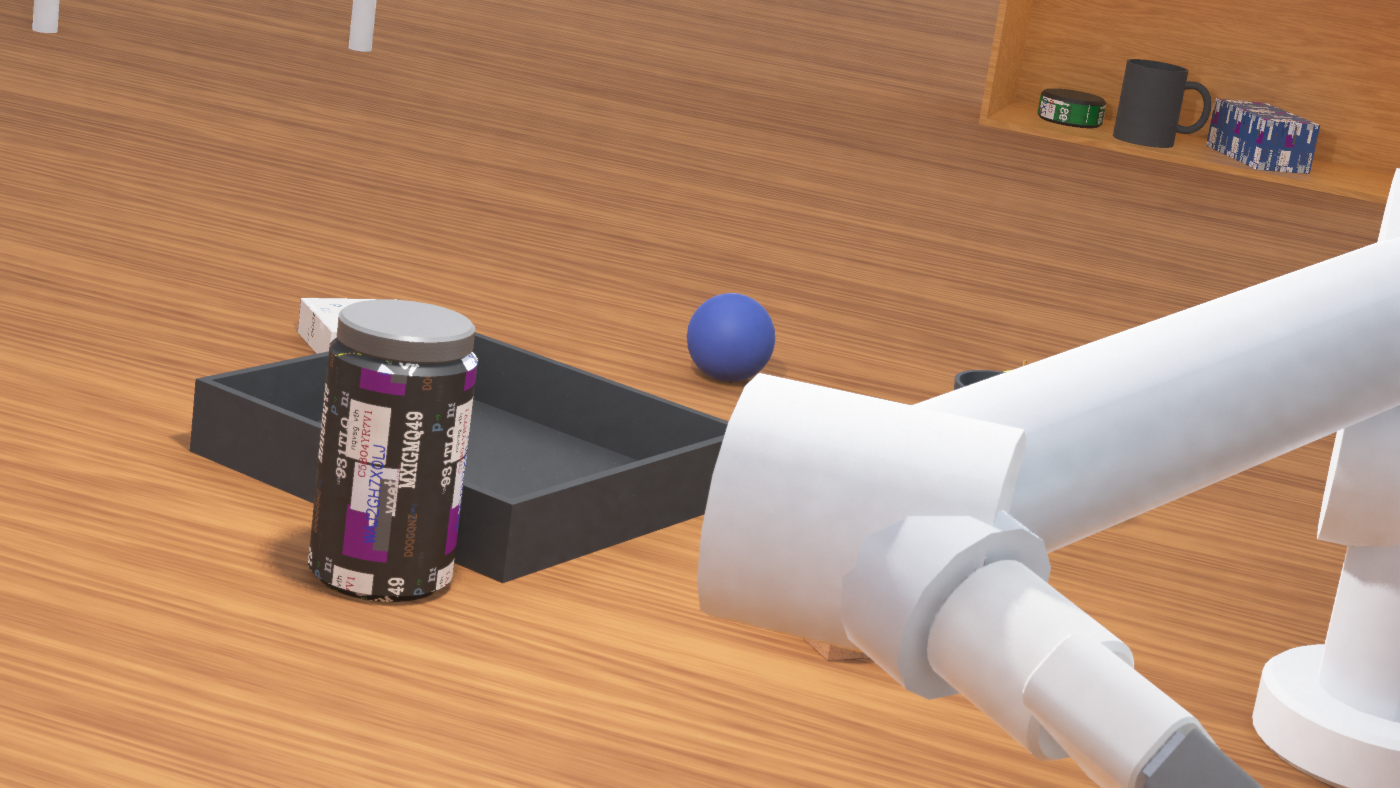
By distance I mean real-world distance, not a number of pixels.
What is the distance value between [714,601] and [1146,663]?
1.576 feet

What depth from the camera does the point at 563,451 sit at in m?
1.610

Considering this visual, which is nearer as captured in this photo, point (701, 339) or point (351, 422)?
point (351, 422)

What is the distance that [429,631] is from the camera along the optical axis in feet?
4.274

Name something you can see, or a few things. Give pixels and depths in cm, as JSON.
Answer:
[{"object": "ball", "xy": [731, 337], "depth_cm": 178.9}]

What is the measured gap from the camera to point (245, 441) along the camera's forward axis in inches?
58.56

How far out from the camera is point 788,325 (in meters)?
2.009

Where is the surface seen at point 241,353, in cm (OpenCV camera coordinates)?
(-32.6, -2.9, 172.7)

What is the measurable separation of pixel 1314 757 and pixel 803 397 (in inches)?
17.15

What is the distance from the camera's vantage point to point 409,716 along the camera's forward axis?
1199 millimetres

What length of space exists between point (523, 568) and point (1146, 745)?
0.598 m

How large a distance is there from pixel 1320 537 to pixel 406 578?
491 millimetres

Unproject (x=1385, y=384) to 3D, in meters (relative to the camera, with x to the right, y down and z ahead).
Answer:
(0.333, -0.005, 1.179)

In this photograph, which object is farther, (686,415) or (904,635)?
(686,415)

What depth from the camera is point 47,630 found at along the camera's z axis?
1236mm

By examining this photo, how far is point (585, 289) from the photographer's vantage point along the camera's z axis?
2.029 m

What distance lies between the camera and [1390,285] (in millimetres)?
1190

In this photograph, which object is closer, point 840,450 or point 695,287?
point 840,450
